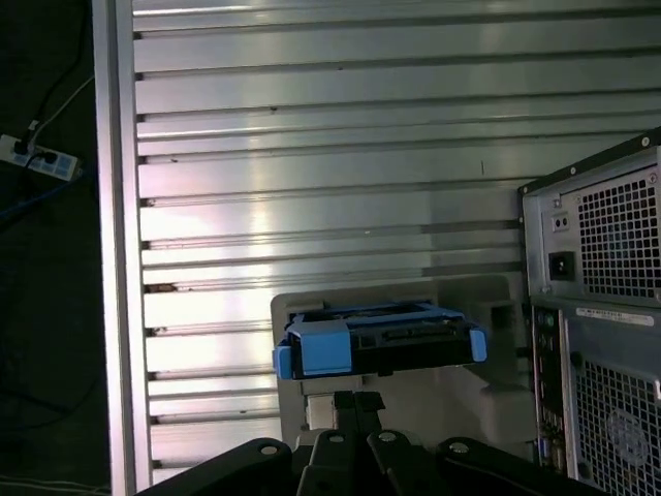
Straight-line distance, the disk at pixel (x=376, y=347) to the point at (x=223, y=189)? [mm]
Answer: About 231 mm
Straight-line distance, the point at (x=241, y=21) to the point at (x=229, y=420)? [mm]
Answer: About 376 mm
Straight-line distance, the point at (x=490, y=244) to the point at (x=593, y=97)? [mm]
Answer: About 177 mm
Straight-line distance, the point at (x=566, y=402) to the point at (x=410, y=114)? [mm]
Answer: About 280 mm
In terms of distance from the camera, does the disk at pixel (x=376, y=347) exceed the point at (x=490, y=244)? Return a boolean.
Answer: False
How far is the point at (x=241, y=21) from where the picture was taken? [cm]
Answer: About 39.0 cm
